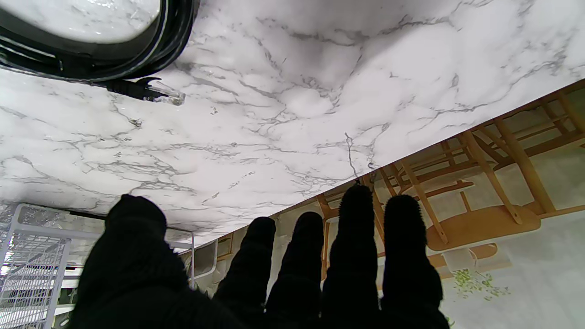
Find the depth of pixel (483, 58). 0.198 metres
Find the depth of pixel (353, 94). 0.214 metres
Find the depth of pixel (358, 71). 0.192 metres
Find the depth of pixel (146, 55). 0.136 metres
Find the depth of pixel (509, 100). 0.255 metres
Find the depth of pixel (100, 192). 0.297 metres
